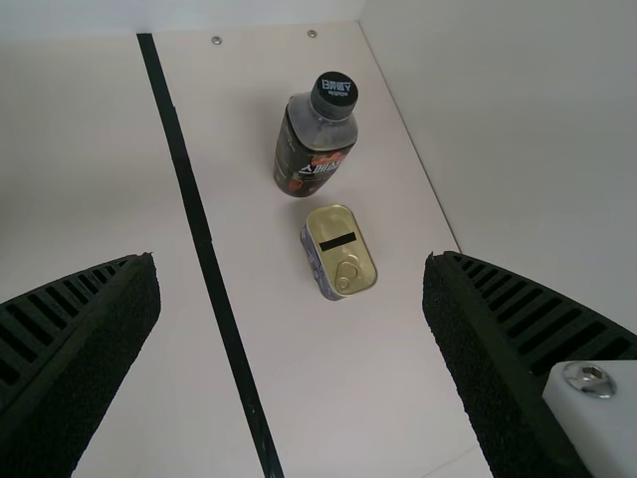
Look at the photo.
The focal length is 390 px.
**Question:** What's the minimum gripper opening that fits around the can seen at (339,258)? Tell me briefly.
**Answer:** I'd estimate 6.4 centimeters.

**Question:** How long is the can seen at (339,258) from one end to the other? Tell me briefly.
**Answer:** It comes to about 9.8 centimeters.

